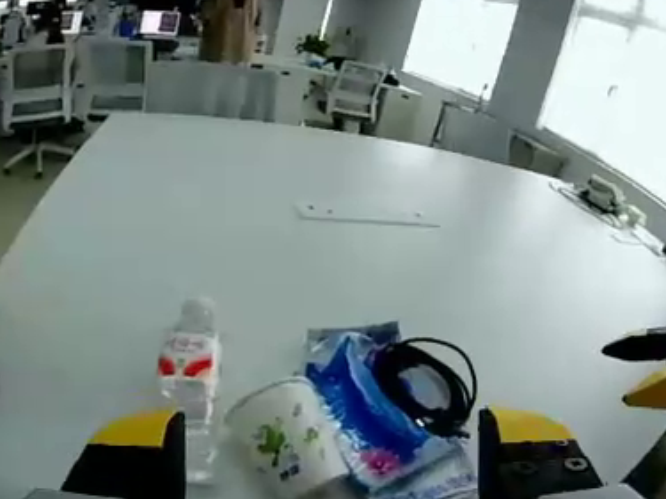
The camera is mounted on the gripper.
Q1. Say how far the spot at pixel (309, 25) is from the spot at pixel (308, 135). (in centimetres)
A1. Roughly 553.3 centimetres in a straight line.

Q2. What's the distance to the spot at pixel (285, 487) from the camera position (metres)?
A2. Looks like 0.209 metres.

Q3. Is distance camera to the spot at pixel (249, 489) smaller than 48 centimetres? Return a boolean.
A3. true

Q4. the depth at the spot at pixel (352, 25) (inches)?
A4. The spot at pixel (352, 25) sits about 224.0 inches away.

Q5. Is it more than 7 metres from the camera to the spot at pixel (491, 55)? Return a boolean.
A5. false

